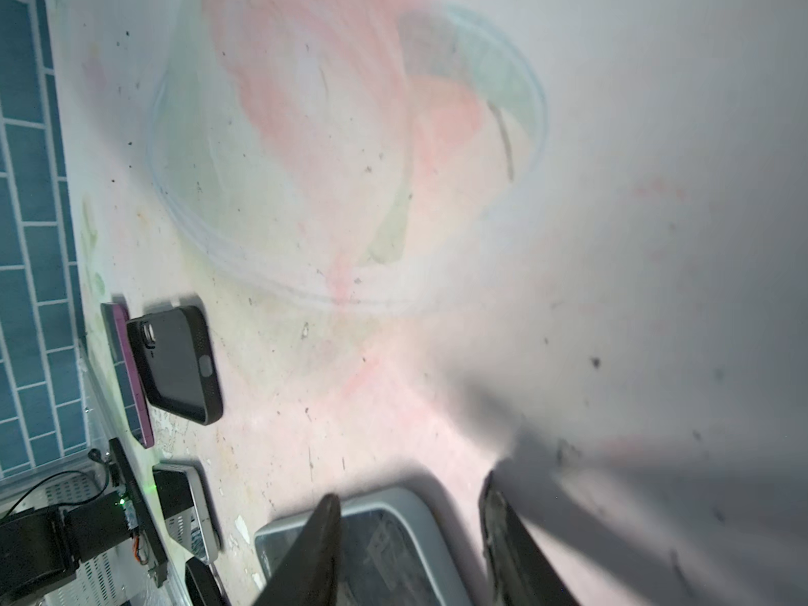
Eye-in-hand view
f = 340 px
1. You're trying to reach the purple-edged phone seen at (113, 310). Move left or right?
Left for the purple-edged phone.
2. What's the range from the camera to the purple-edged phone? Answer in centimetres.
33.8 cm.
